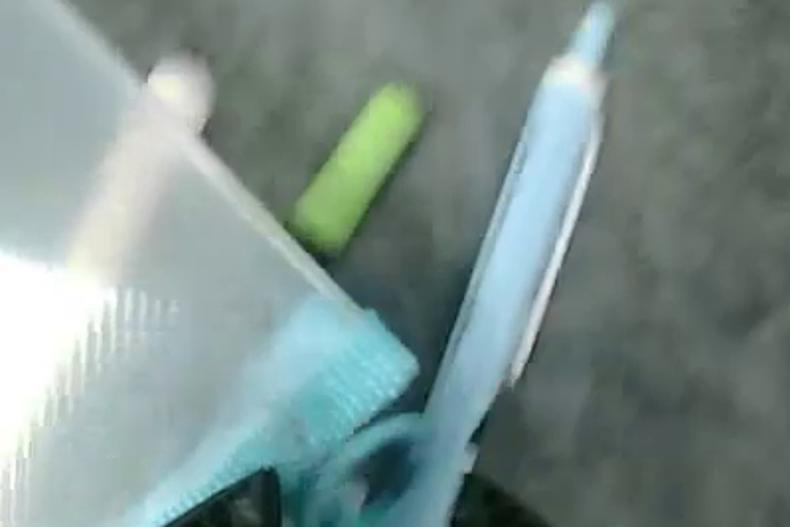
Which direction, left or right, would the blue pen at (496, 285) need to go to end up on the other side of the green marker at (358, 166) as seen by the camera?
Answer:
left
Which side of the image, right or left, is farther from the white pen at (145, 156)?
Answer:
right
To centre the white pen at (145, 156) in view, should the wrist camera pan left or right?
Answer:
left
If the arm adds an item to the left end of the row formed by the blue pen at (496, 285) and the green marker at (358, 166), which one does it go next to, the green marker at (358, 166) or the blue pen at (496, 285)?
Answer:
the green marker
